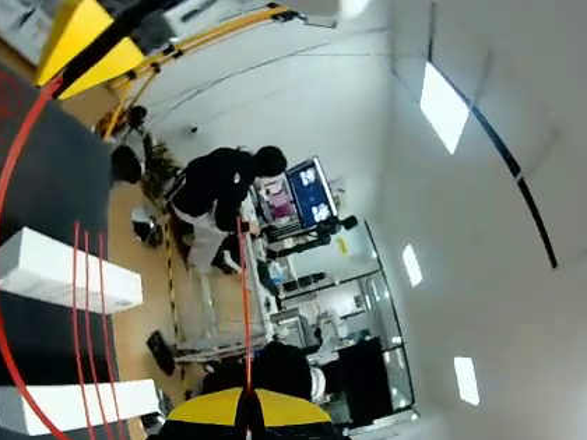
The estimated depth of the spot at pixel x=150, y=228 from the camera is 2.07 m.
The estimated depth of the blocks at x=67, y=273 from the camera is 0.34 m.
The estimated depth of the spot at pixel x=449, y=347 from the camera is 3.37 m.
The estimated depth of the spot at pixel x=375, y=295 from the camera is 5.93 m.
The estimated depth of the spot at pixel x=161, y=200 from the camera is 2.47 m.
